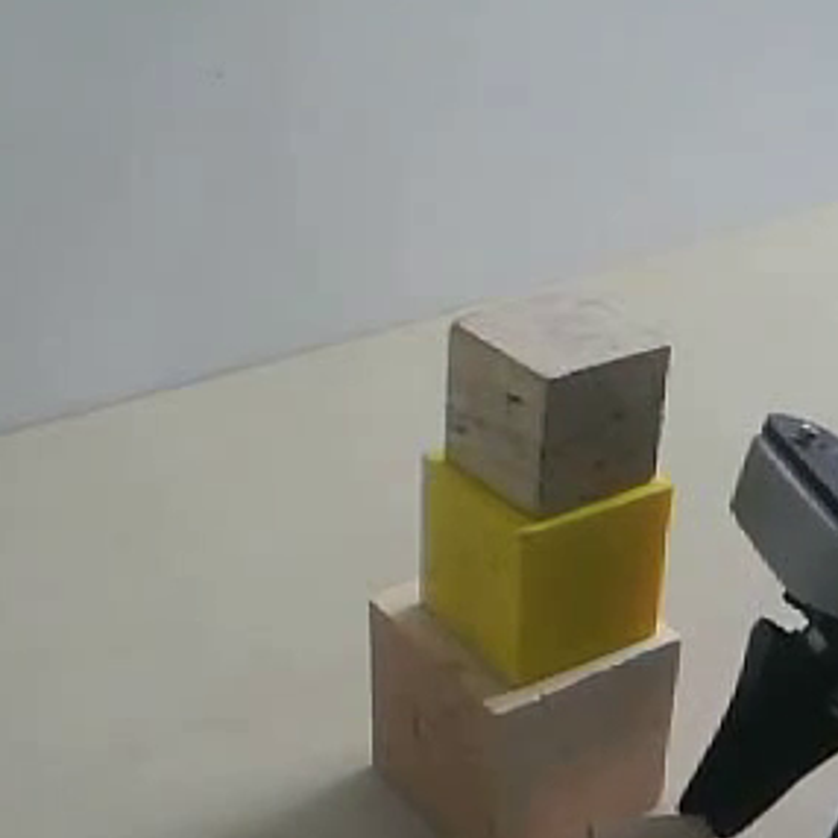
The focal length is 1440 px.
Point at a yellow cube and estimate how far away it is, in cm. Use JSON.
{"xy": [546, 596], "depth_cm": 46.0}
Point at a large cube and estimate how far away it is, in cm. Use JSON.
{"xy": [514, 772], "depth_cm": 48.2}
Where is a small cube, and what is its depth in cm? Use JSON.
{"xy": [558, 379], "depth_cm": 42.0}
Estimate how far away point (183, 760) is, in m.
0.56
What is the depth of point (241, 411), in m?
0.80
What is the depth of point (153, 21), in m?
0.70
